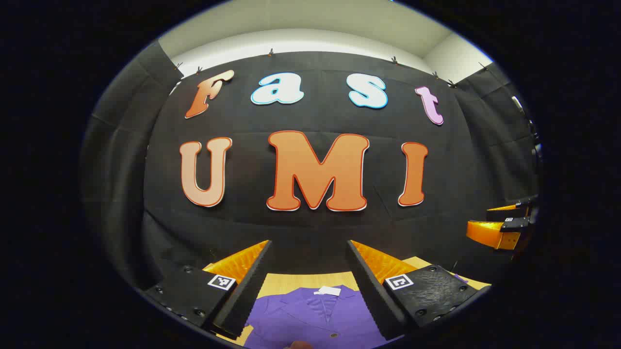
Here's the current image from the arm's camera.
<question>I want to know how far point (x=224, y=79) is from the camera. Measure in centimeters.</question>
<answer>57.9cm</answer>
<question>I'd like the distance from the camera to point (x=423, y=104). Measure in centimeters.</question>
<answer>60.1cm</answer>
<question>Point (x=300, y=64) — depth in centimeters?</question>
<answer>59.1cm</answer>
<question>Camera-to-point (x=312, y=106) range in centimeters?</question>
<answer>58.4cm</answer>
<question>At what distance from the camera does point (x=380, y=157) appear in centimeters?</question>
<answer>58.3cm</answer>
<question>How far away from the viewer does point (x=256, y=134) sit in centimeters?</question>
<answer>57.2cm</answer>
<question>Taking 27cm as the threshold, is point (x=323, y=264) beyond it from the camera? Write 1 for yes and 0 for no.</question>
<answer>1</answer>
